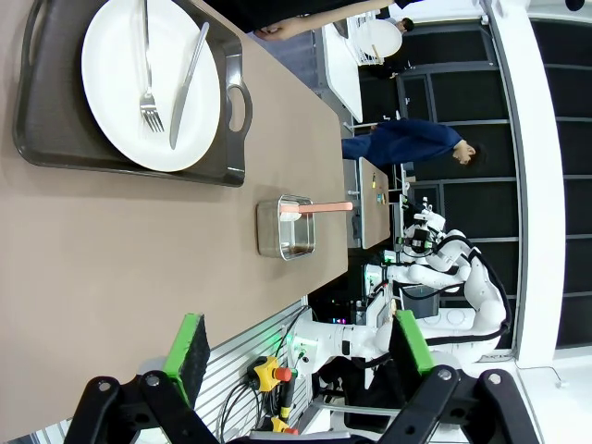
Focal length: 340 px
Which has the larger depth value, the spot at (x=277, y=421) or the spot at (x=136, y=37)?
The spot at (x=277, y=421).
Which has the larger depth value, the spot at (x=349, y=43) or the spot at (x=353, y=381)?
The spot at (x=353, y=381).
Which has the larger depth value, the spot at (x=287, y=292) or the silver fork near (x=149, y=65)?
The spot at (x=287, y=292).
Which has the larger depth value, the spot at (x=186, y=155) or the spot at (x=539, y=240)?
The spot at (x=539, y=240).
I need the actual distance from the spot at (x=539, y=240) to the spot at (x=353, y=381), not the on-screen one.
About 119.4 in.
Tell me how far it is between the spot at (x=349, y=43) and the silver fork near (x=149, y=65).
About 58.0 in.
